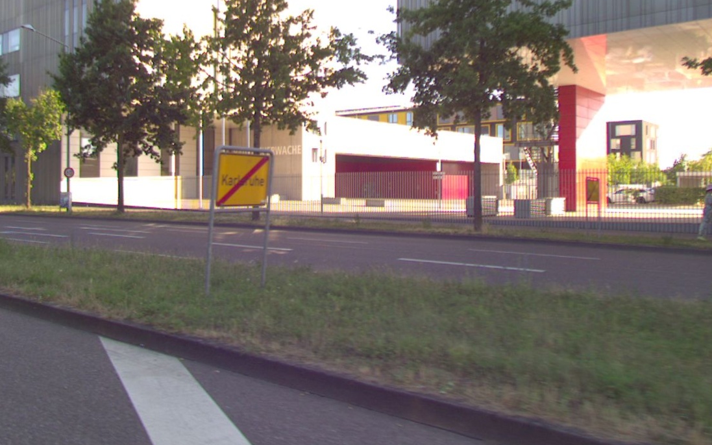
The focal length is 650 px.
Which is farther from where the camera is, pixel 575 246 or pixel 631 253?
pixel 575 246

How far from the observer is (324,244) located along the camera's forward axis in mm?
17852

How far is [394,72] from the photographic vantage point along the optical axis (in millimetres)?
22104

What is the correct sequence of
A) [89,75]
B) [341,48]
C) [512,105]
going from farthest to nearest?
1. [89,75]
2. [341,48]
3. [512,105]

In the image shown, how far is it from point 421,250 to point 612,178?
472 inches

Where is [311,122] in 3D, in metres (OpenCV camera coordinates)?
(-1.97, -4.23, 27.82)

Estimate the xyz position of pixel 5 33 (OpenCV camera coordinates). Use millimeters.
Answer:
(-31256, -16305, 54257)

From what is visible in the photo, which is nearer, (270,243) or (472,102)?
(270,243)

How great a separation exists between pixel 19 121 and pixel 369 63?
25320 mm

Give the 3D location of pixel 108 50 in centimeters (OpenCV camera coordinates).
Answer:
(-1235, -833, 3079)

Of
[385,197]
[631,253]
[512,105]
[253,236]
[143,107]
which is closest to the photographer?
[631,253]

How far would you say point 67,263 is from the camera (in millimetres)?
10360

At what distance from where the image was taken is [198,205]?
4047cm

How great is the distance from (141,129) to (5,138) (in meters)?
12.8

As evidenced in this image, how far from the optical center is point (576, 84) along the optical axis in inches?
1454

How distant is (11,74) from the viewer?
53.8 meters

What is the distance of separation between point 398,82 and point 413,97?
862 mm

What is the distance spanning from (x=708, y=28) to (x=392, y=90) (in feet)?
38.7

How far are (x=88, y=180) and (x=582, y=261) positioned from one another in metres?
45.8

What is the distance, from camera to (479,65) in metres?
20.2

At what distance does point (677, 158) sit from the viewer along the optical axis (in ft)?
268

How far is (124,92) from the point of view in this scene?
3177 centimetres
